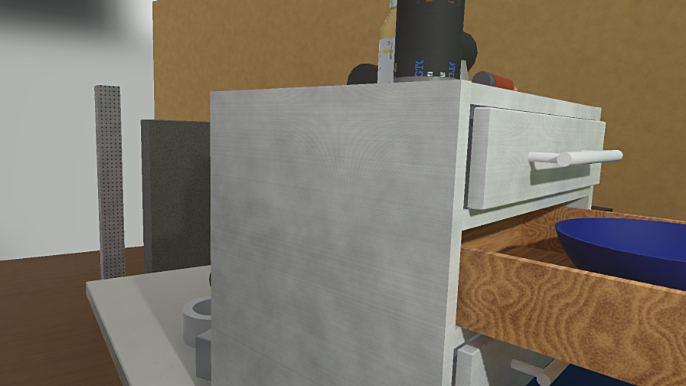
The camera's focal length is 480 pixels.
Pixel (290, 303) lies at roughly 45 cm from the camera.
Comparing pixel (292, 197) with pixel (604, 223), the object at greater depth is pixel (604, 223).
The distance from the camera to pixel (580, 383) minus the distance to pixel (671, 319) comes out to 31 cm.
From where the picture was taken, pixel (248, 112) is about 47 cm away.
The range from the camera to pixel (198, 374) is 64 cm.
